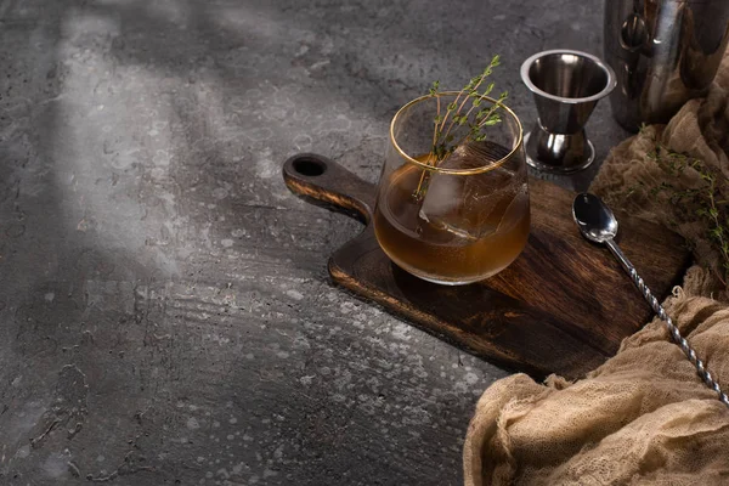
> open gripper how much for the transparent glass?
80 mm
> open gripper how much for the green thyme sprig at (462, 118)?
41 mm
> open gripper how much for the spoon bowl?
21 mm
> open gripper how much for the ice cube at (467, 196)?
46 mm
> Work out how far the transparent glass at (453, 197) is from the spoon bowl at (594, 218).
124 mm
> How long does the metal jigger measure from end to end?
77 mm
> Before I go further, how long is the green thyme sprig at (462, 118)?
91 mm
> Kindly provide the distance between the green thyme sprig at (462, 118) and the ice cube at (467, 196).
57 mm
